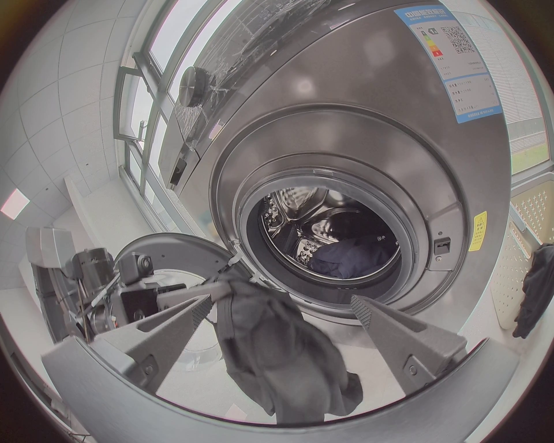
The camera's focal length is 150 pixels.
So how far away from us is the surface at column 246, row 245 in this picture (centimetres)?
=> About 32.3 centimetres.
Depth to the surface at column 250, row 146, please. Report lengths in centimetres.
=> About 18.0 centimetres.
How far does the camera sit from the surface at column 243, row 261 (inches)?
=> About 14.6 inches.
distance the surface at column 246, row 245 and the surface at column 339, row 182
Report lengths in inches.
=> About 9.4 inches.
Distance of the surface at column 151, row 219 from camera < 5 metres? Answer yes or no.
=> Yes.
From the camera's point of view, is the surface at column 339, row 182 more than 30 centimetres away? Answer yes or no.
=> No.
